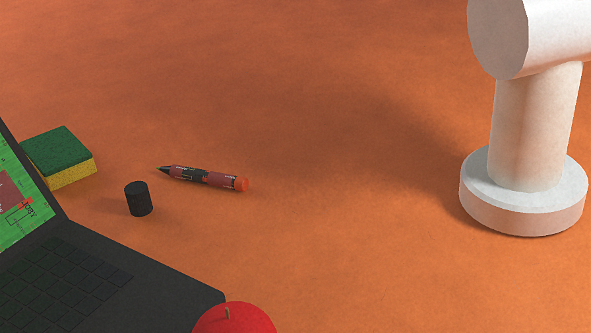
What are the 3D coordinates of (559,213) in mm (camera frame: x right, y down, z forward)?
(235, 41, 574)

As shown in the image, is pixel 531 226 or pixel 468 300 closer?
pixel 468 300

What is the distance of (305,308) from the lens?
21.34 inches

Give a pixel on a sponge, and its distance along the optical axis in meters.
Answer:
(59, 157), 0.718 meters

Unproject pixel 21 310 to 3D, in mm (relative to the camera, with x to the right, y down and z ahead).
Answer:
(-234, 123, 549)

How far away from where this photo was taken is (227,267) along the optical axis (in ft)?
1.936

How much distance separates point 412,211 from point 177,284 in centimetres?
23.8

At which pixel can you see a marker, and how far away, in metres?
(206, 177), 0.689 metres

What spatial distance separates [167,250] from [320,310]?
16.8 centimetres

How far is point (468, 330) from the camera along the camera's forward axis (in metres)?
0.510

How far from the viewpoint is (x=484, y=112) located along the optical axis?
2.545 feet

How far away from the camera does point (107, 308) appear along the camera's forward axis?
21.42 inches

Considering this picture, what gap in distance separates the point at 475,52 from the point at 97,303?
1.274ft

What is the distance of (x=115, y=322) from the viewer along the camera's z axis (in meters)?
0.531

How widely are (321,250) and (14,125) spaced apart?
477mm

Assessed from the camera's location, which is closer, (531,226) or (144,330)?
(144,330)

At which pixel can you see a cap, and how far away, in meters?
(138, 198), 0.649 meters

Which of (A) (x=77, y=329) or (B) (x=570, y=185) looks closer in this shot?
(A) (x=77, y=329)

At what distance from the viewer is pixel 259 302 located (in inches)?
21.74

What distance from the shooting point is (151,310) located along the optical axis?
53.8 cm
